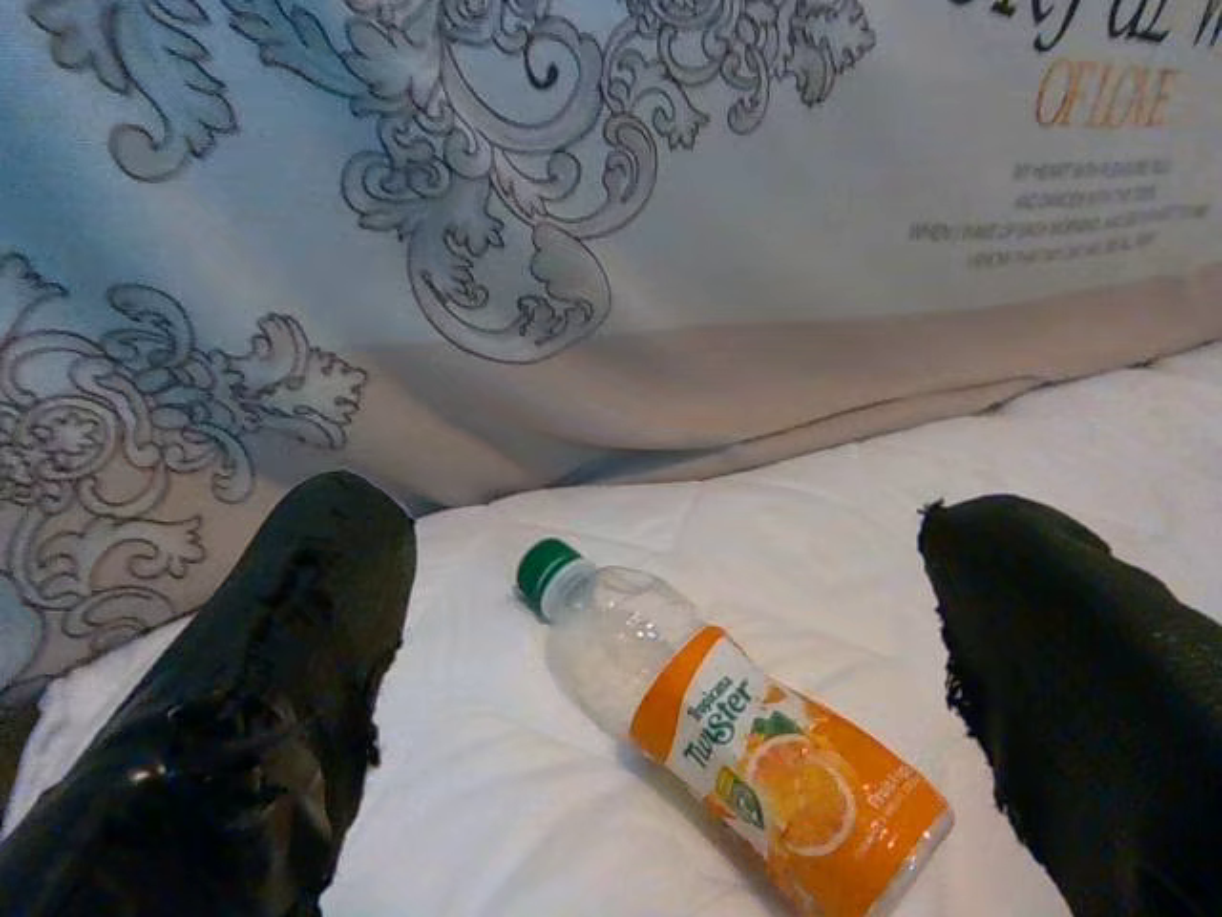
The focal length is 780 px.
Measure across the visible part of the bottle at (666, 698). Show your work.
Real span ≈ 17.9 cm
Edges: (520, 589), (910, 881)
Apparent span = √((910 - 520)² + (881 - 589)²) = 487 px
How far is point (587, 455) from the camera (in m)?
0.429
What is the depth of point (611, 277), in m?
0.387
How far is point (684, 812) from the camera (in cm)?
28.1
